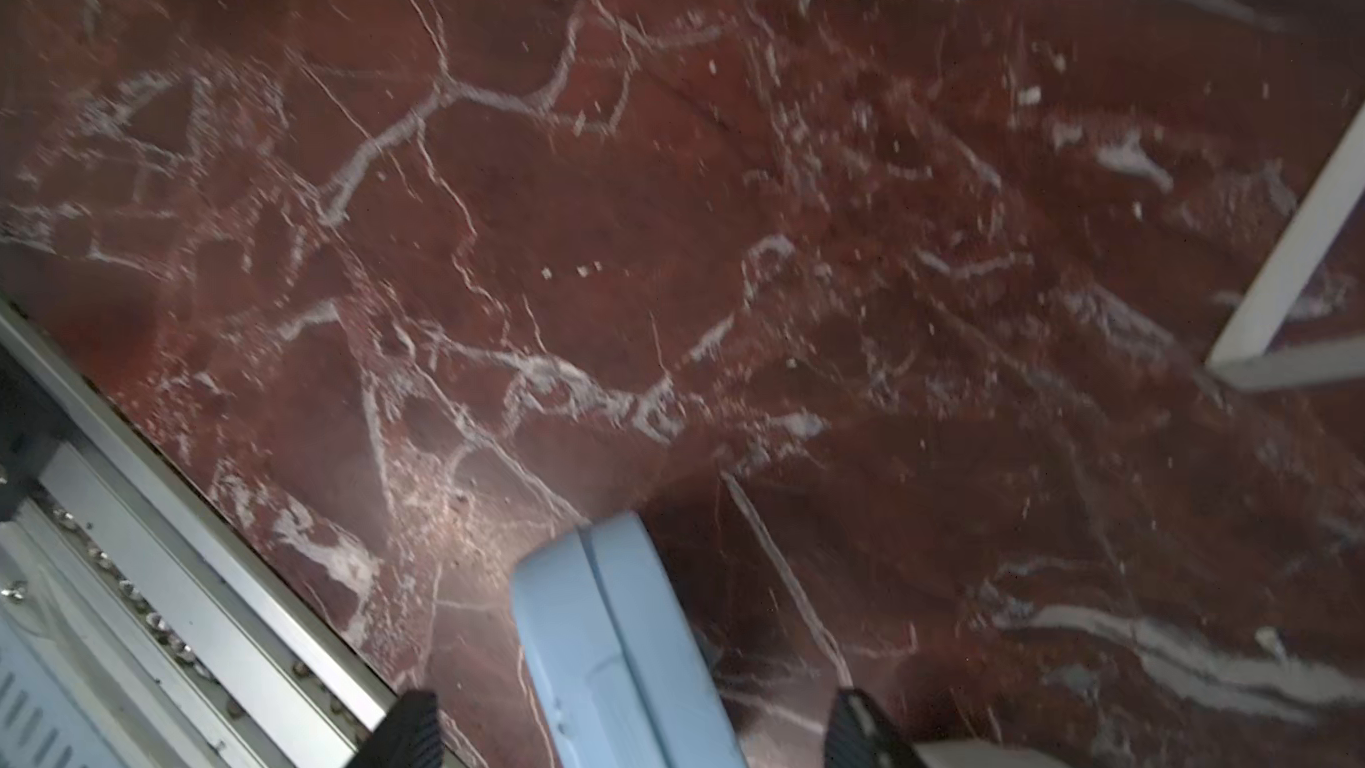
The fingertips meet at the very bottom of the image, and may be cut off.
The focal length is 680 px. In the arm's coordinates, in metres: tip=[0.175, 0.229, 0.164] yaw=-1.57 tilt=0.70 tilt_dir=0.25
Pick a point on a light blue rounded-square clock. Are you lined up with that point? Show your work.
Light blue rounded-square clock: at (641, 727)
Where the gripper would land if lowered straight down: (690, 631)
Error right in the picture ≈ -0.011 m
Error up in the picture ≈ -0.019 m
Picture right, in the arm's axes = (cos(yaw), sin(yaw)) = (cos(-1.57), sin(-1.57)) = (0.001, -1.000)
Picture up, in the arm's axes = (-sin(yaw), cos(yaw)) = (1.000, 0.001)
Move = error right × picture right + error up × picture up = -0.011 × (0.001, -1.000) + (-0.019) × (1.000, 0.001) = (-0.019, 0.011) m
Goal = tip + move = (0.175, 0.229) + (-0.019, 0.011) = (0.156, 0.240) m
Distance to move = √((-0.019)² + 0.011²) = 0.022 m
Lined up (within 0.02 m)? 0.022 ≥ 0.02, so no
